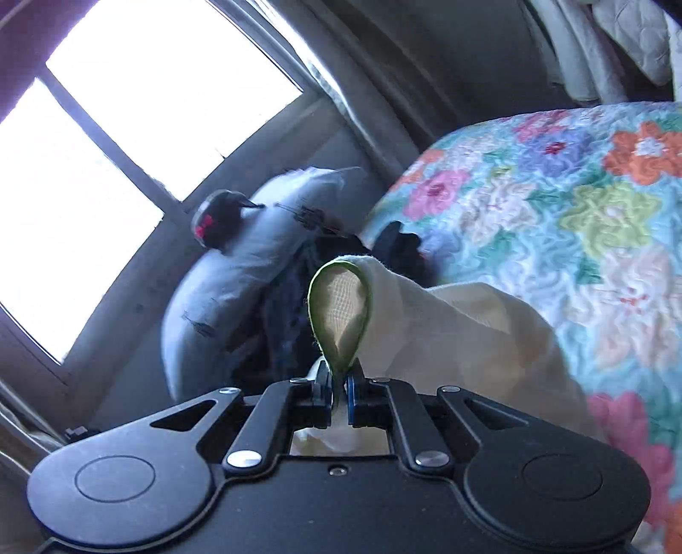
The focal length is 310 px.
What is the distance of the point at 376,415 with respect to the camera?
0.092 meters

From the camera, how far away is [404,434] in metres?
0.065

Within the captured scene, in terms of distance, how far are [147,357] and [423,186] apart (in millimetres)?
925

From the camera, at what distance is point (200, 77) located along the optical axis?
0.873 m

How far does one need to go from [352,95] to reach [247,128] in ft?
1.326

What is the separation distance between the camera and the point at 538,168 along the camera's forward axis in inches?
15.30

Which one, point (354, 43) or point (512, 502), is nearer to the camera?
point (512, 502)

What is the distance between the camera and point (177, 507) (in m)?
0.040

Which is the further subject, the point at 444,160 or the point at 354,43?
the point at 354,43

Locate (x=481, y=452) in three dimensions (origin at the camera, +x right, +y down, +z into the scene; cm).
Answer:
(3.0, 3.3, 5.6)

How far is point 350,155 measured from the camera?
1.072m

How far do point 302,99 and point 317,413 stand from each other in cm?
120.8

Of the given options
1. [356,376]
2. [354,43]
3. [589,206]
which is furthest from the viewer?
[354,43]

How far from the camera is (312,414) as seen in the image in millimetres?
93

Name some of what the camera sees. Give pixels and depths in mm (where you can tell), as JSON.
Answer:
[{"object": "cream waffle-knit garment", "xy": [460, 333]}, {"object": "floral quilt", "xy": [576, 205], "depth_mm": 307}, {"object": "window", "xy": [128, 128]}]

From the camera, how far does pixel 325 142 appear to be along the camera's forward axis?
1.061 meters

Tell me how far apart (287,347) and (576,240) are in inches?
14.87

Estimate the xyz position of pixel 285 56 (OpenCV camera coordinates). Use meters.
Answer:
(-0.197, -0.891, 0.921)
